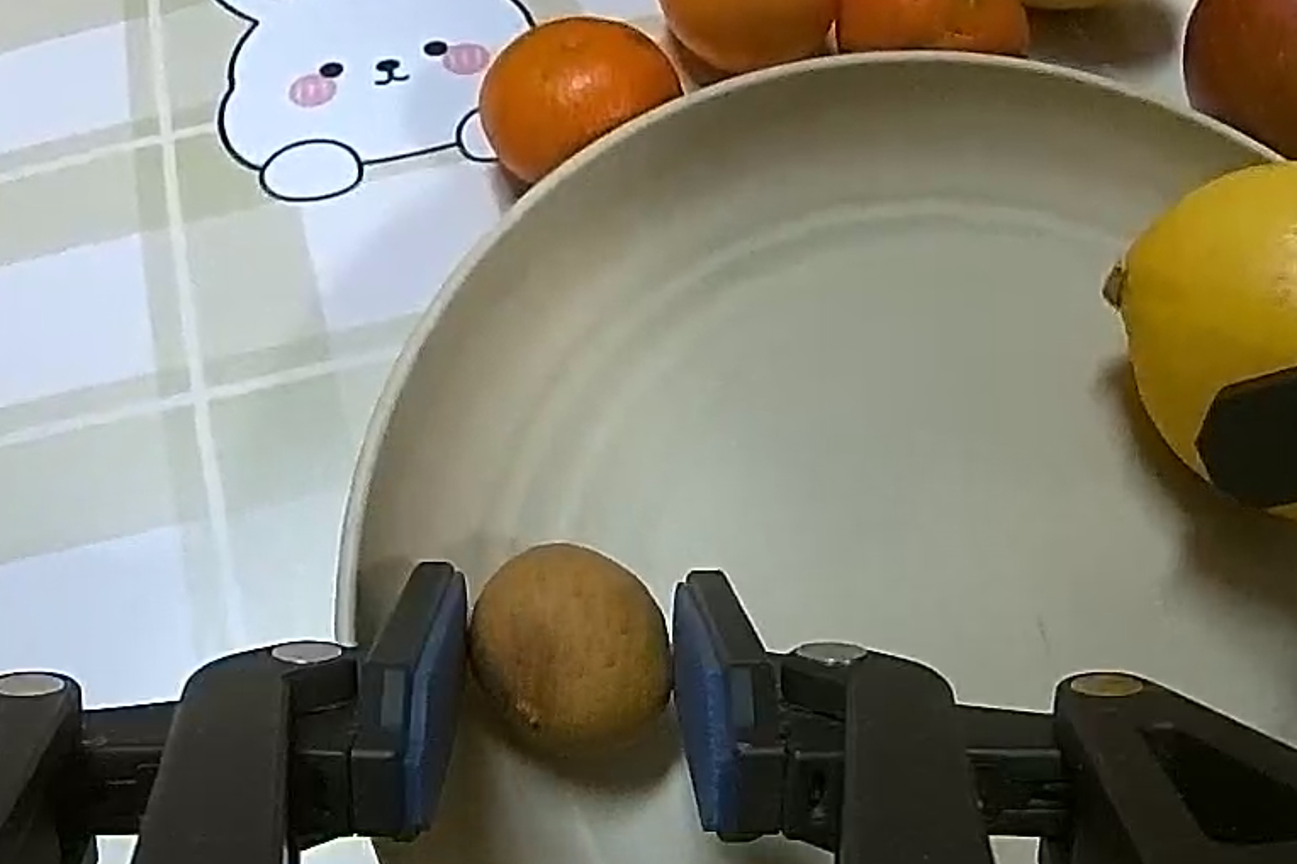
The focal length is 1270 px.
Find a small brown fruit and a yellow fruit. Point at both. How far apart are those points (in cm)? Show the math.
Small brown fruit: pixel (567, 637), depth ≈ 13.5 cm
Yellow fruit: pixel (1265, 270), depth ≈ 14.3 cm
Gap in the image plane ≈ 9.7 cm
Depth gap = 14.3 − 13.5 = 0.8 cm
Total distance = √(gap in the image plane² + depth gap²) = √(9.7² + 0.8²) = 9.7 cm
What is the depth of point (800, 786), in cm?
10.1
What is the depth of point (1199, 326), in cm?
15.0
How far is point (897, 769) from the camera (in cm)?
8.3
